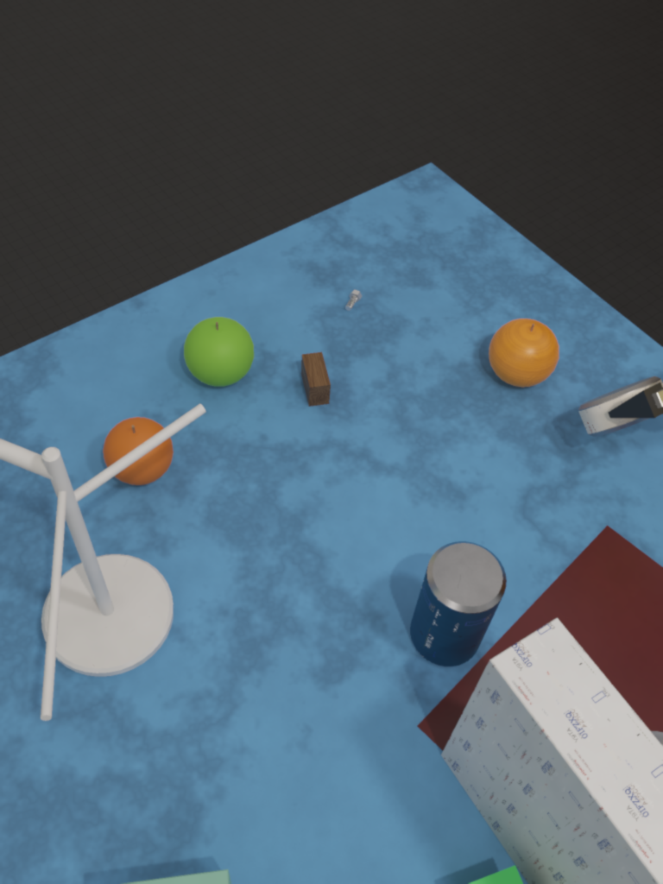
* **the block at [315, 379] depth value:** 94.8 cm
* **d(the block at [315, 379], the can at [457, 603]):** 33.7 cm
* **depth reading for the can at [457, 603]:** 70.2 cm
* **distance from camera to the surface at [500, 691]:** 58.4 cm
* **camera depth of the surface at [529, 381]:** 96.4 cm
